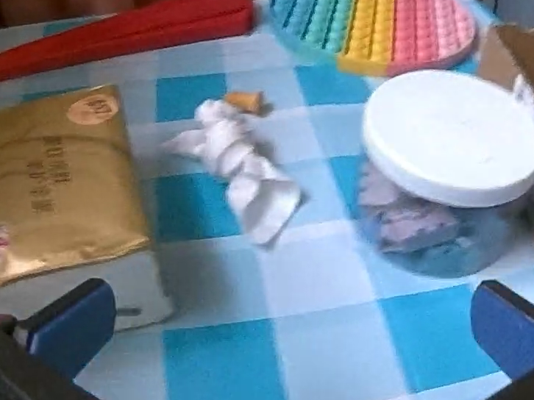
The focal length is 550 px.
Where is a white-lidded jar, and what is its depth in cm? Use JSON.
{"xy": [453, 156], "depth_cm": 25.3}
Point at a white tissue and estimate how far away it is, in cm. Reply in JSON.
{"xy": [261, 196], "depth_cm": 30.9}
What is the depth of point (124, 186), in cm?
24.2
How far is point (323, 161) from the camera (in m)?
0.35
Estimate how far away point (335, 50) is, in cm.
43.6
